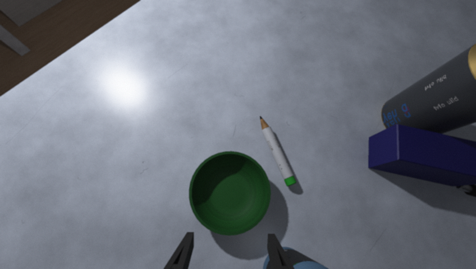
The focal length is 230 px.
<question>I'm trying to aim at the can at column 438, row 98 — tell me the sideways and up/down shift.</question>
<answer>20.4cm to the right and 7.1cm up.</answer>
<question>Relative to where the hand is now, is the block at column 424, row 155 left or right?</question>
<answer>Right.</answer>
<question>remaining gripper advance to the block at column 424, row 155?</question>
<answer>12.2cm.</answer>
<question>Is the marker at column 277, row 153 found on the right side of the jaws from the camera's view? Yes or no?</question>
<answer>Yes.</answer>
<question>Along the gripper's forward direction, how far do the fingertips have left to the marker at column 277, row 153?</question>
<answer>15.3cm.</answer>
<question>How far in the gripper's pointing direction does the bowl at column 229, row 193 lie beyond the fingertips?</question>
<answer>13.6cm.</answer>
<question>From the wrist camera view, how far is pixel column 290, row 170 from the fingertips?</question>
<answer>16.1cm.</answer>
